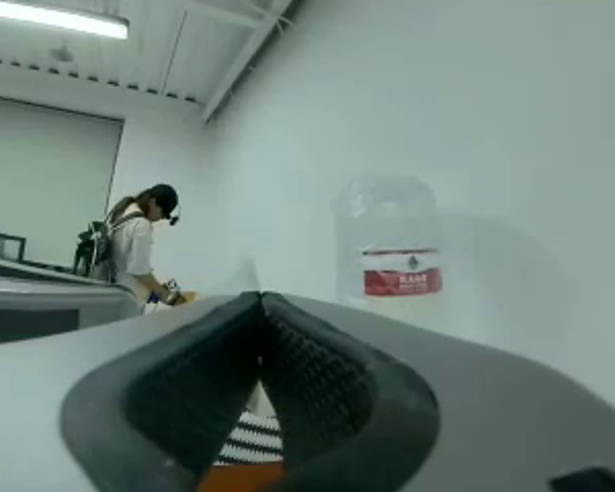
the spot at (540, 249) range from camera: 65.9 cm
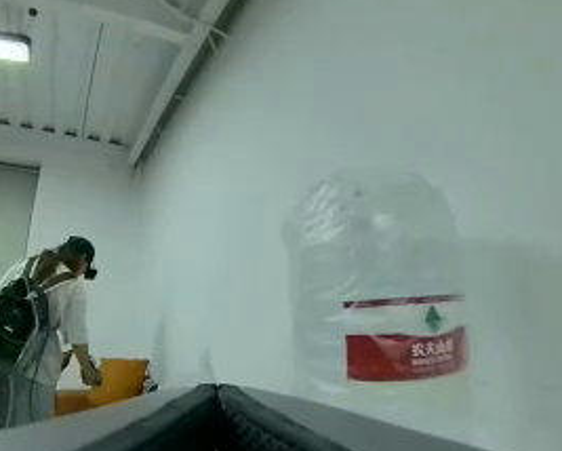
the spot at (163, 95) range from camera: 216.3 cm
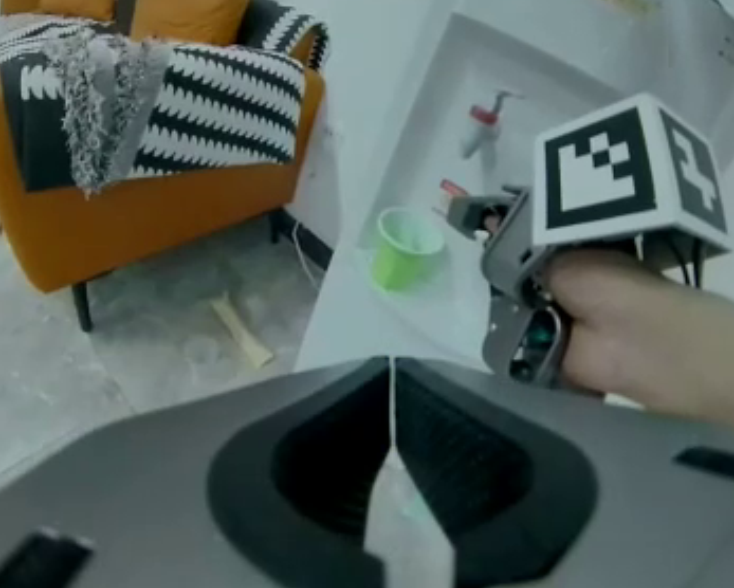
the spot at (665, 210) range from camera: 8.5 cm
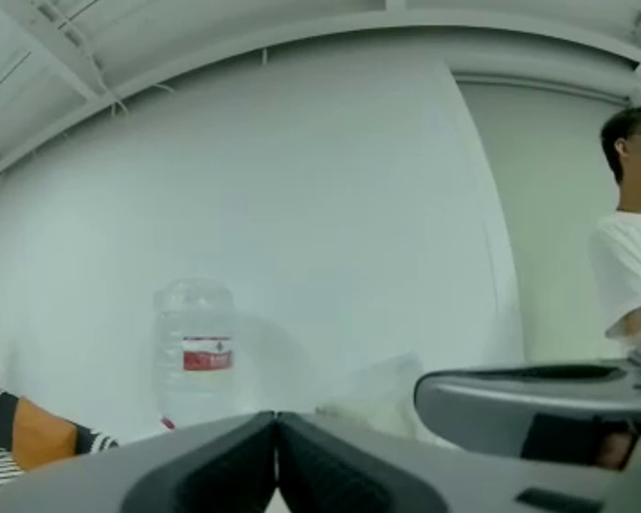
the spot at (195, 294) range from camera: 75.7 cm
